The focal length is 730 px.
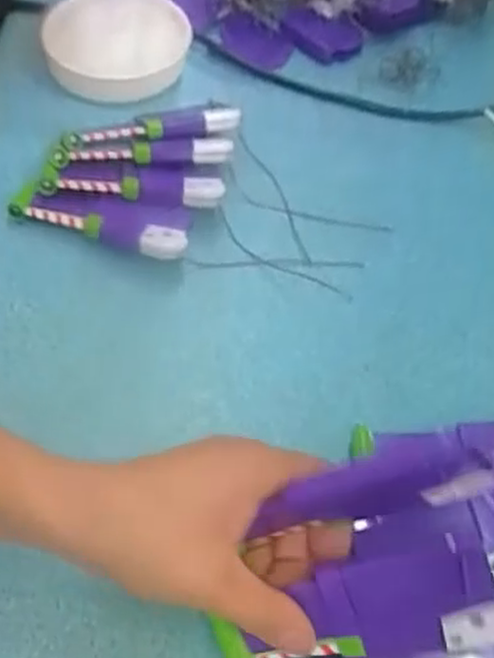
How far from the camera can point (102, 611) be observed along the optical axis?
1.097ft

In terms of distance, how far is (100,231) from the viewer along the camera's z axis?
1.601ft

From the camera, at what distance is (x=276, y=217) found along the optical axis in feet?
1.721

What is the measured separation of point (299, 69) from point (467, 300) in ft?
0.806

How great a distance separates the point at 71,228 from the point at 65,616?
25.9 centimetres

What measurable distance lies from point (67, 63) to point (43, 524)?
0.405 m

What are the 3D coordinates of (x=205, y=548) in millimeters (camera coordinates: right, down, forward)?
(-15, 82, 264)

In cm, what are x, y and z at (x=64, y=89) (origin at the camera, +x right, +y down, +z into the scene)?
(-13.8, -16.9, 57.3)

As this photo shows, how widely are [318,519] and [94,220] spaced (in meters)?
0.267

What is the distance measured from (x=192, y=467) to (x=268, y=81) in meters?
0.440

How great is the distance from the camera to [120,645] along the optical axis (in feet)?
1.063

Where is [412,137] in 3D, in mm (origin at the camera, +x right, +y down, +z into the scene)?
(117, -135, 637)

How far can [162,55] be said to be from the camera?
1.953 feet

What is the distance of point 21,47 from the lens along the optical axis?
597mm

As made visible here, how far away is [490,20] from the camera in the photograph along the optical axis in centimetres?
74.1

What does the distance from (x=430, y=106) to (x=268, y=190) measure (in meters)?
0.183

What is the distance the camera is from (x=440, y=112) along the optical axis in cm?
65.3

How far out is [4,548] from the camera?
350mm
